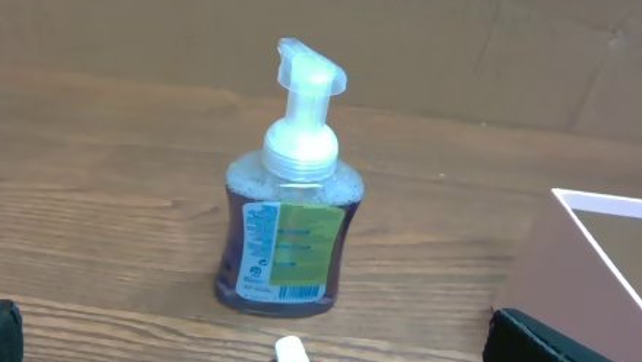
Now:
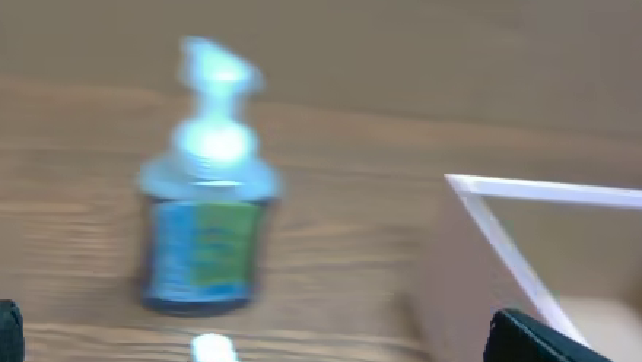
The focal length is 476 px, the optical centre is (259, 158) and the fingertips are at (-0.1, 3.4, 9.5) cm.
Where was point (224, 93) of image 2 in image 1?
[313, 95]
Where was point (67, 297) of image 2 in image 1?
[148, 288]
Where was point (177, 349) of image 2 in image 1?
[255, 348]
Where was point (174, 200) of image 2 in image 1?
[260, 200]
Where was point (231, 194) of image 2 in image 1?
[316, 197]
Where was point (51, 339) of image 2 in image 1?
[133, 327]
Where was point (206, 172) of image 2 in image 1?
[293, 174]
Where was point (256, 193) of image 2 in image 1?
[340, 197]
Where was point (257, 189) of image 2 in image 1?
[342, 192]
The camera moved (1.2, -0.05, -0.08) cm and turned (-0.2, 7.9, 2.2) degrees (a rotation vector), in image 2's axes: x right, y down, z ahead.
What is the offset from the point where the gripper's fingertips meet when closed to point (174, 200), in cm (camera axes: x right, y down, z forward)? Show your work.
Same point in image 1: (260, 200)
Lens distortion: small
Corrected for the turn = (260, 200) rotated by (0.2, -7.9, -2.2) degrees = (196, 200)
Disparity in x = 196 − 174 = 22 px
Pixels from centre = 196 − 259 = -63 px
Depth = (focal length × move right − pixels from centre × move ahead) ÷ disparity = (476 × 1.2 − (-63) × (-0.08)) ÷ 22 = (571.2 − 5.04) ÷ 22 = 566.16 ÷ 22 = 25.7 cm
Right of the camera = (x − centre x) × depth ÷ focal length = (174 − 259) × 25.7 ÷ 476 = -4.6 cm
Down from the camera = (y − centre y) × depth ÷ focal length = (200 − 158) × 25.7 ÷ 476 = 2.3 cm
From the fingertips = (right, down, depth) − fingertips = (-4.6, 2.3, 25.7) − (-0.1, 3.4, 9.5) = (-4.5, -1.1, 16.2) cm
Is that point where the fingertips would close? no
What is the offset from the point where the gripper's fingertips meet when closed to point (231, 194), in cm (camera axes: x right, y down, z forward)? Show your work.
Same point in image 1: (316, 197)
Lens distortion: small
Corrected for the turn = (316, 197) rotated by (0.2, -7.9, -2.2) degrees = (252, 194)
Disparity in x = 252 − 231 = 21 px
Pixels from centre = 252 − 259 = -7 px
Depth = (focal length × move right − pixels from centre × move ahead) ÷ disparity = (476 × 1.2 − (-7) × (-0.08)) ÷ 21 = (571.2 − 0.56) ÷ 21 = 570.64 ÷ 21 = 27.2 cm
Right of the camera = (x − centre x) × depth ÷ focal length = (231 − 259) × 27.2 ÷ 476 = -1.6 cm
Down from the camera = (y − centre y) × depth ÷ focal length = (194 − 158) × 27.2 ÷ 476 = 2.1 cm
From the fingertips = (right, down, depth) − fingertips = (-1.6, 2.1, 27.2) − (-0.1, 3.4, 9.5) = (-1.5, -1.3, 17.7) cm
Is that point where the fingertips would close? no
